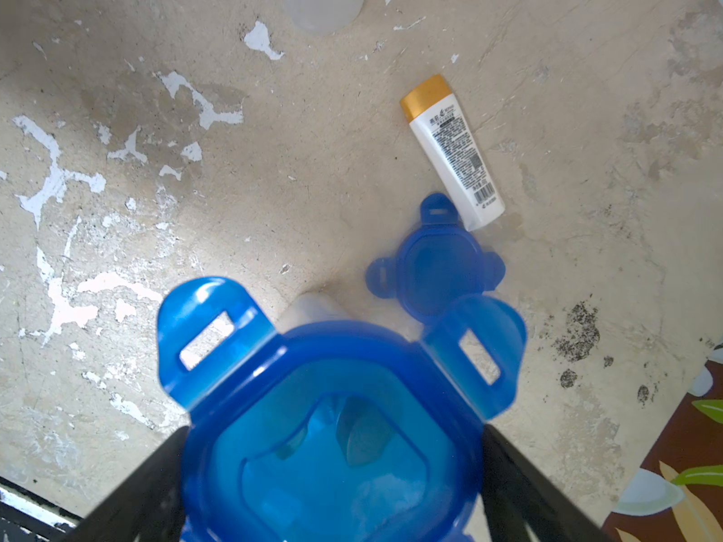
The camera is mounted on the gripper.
Identify the one closer to the camera: the spot at pixel x=320, y=430 or the spot at pixel x=410, y=34. Reply in plain English.
Looking at the spot at pixel x=320, y=430 and the spot at pixel x=410, y=34, the camera sits closer to the spot at pixel x=320, y=430.

How much is the distance from the blue lid near x=322, y=446 to the spot at pixel x=411, y=154? Report lengths in centimetres. Roughly is fine. Reply in plain English.
The blue lid near x=322, y=446 and the spot at pixel x=411, y=154 sit about 24 cm from each other.

What's the z-distance of the spot at pixel x=411, y=154 from the camera? Report lengths in centimetres. Roughly is fine. Reply in plain English.
Seen from the camera, the spot at pixel x=411, y=154 lies at a depth of 27 cm.

What is the distance between the camera and the blue lid near x=322, y=446? Report lengths in centimetres. Roughly is fine. Reply in plain English.
The estimated depth of the blue lid near x=322, y=446 from the camera is 8 cm.

The spot at pixel x=684, y=110 or the spot at pixel x=1, y=407: which one is farther away from the camera? Reply in plain English.
Of the pair the spot at pixel x=684, y=110 and the spot at pixel x=1, y=407, the one farther out is the spot at pixel x=684, y=110.

How far away does the spot at pixel x=375, y=42 sit from the point where this was shot? Report lengths in centimetres. Roughly is fine. Reply in plain English.
Looking through the camera, the spot at pixel x=375, y=42 is about 25 cm away.

